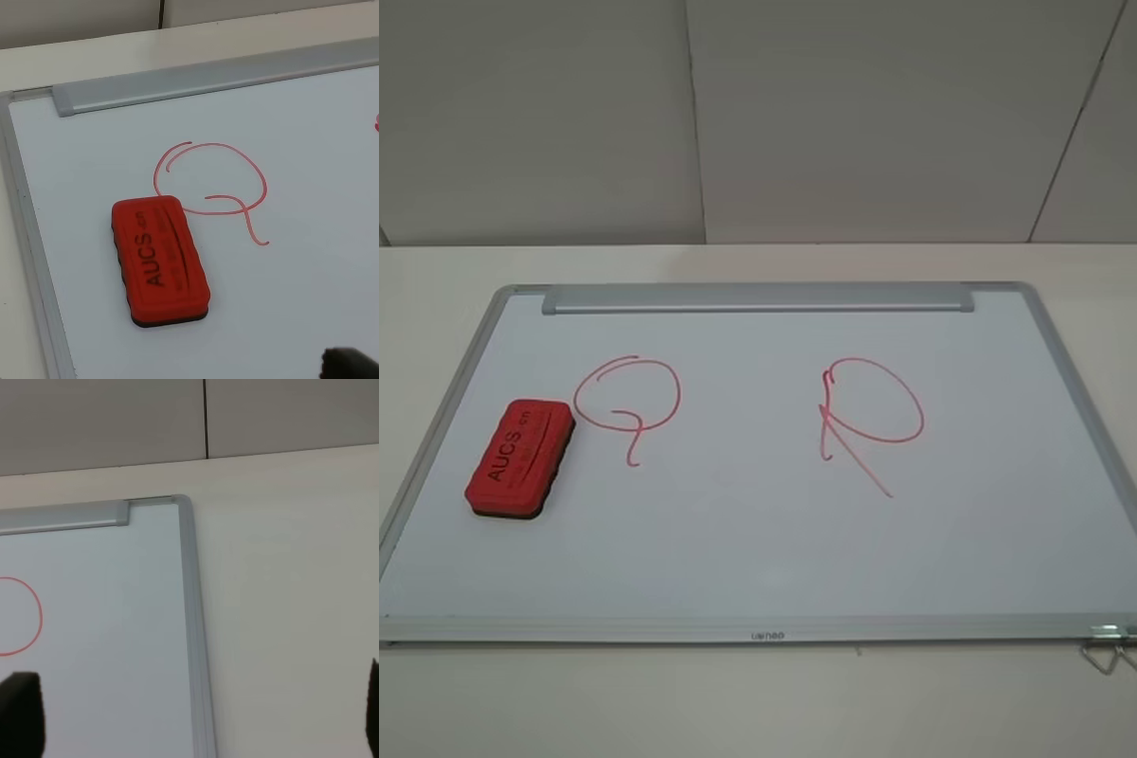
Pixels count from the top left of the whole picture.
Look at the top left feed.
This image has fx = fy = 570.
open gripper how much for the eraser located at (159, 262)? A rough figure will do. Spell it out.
six centimetres
